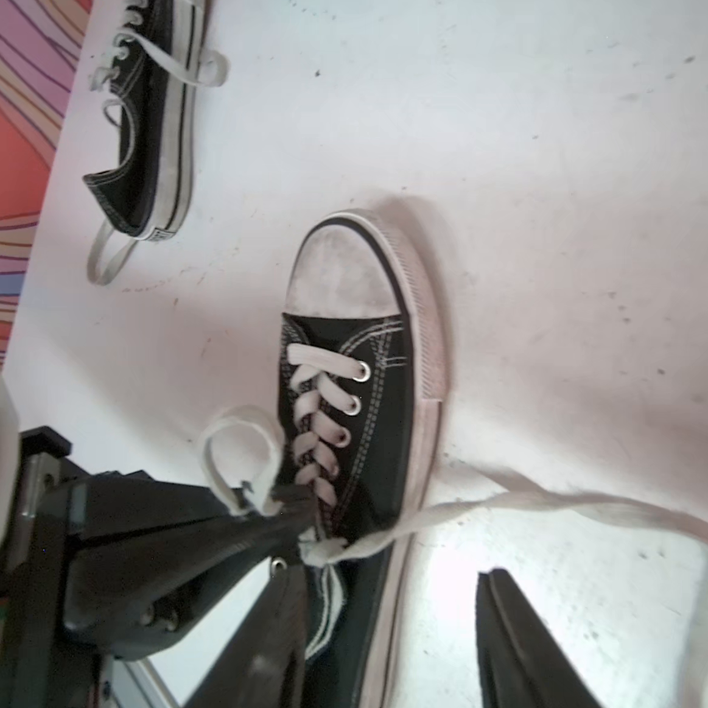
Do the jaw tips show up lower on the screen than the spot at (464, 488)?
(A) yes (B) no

A

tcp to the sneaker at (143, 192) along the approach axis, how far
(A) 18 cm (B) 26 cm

B

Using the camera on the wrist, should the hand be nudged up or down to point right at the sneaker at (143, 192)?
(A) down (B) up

B

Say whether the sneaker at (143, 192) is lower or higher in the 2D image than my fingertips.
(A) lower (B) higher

B

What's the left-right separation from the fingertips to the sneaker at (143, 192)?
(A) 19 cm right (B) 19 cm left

B

